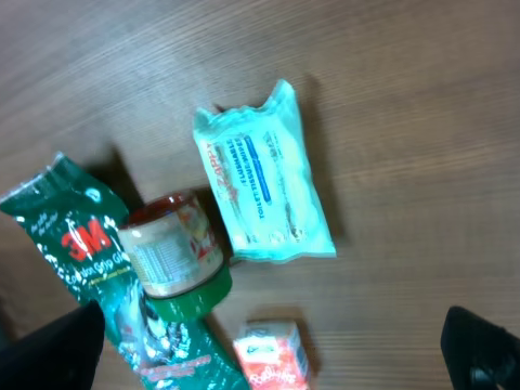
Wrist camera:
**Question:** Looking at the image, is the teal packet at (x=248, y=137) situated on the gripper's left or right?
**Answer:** left

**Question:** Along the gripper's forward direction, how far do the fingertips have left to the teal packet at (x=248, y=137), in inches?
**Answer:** 6 in

